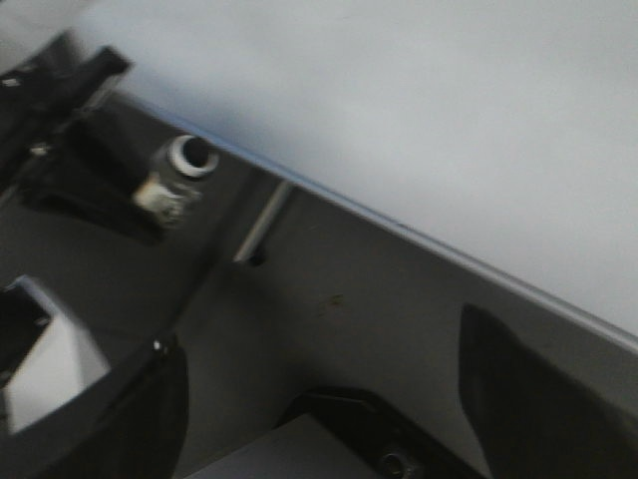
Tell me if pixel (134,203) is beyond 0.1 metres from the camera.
Yep
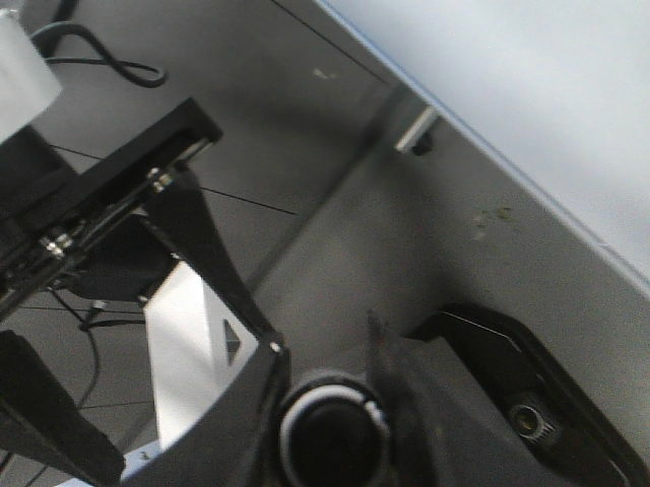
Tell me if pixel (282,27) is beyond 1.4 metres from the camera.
Nope
